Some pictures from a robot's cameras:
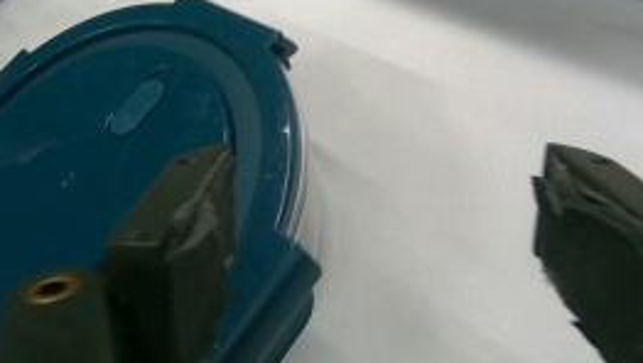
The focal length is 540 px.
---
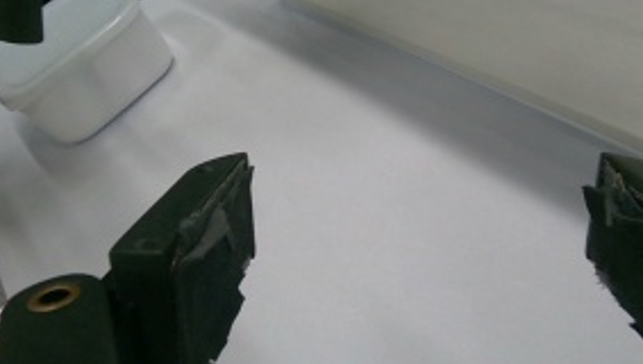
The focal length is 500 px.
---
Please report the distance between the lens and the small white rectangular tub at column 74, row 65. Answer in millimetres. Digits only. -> 373
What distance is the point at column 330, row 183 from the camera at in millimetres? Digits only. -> 295
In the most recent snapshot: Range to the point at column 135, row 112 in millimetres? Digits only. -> 415
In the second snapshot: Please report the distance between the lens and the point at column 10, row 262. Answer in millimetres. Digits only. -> 367
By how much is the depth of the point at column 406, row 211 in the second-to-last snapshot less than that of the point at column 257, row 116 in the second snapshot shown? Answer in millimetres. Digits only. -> 150
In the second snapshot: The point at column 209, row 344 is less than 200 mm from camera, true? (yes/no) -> Yes.
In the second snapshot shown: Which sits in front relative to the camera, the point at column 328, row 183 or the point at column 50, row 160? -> point at column 328, row 183
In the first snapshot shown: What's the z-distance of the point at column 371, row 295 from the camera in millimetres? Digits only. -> 195
